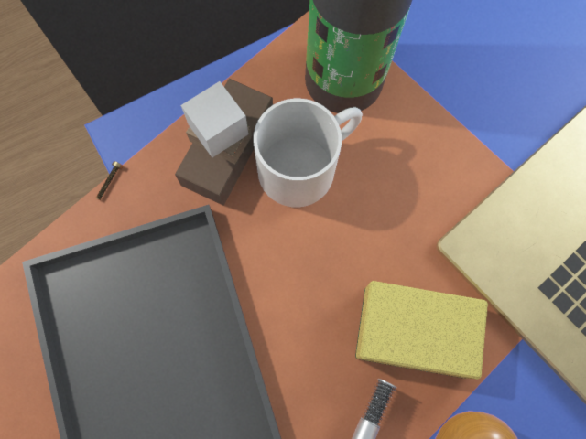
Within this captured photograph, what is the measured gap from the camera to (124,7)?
885mm

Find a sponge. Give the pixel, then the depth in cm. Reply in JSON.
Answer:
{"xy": [422, 330], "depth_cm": 54.0}

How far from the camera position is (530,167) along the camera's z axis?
613 millimetres

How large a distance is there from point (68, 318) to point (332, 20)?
378 mm

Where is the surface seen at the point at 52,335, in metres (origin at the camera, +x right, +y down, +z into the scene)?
(-0.236, 0.114, 0.571)

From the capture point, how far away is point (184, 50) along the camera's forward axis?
41.96 inches

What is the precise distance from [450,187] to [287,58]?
0.231m

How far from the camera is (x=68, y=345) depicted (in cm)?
56.9

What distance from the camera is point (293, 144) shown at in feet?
2.048

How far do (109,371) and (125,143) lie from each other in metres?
0.239

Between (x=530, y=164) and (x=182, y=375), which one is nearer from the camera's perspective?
(x=182, y=375)

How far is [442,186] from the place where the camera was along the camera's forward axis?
619 millimetres

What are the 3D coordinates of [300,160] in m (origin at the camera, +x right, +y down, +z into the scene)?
(0.008, -0.063, 0.620)

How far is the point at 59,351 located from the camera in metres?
0.567

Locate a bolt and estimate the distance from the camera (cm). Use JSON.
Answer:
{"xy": [374, 412], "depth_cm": 53.0}

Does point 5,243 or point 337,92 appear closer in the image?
point 337,92

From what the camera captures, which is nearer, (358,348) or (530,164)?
(358,348)

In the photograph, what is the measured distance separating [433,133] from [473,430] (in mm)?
307

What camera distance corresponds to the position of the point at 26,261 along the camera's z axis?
0.571m
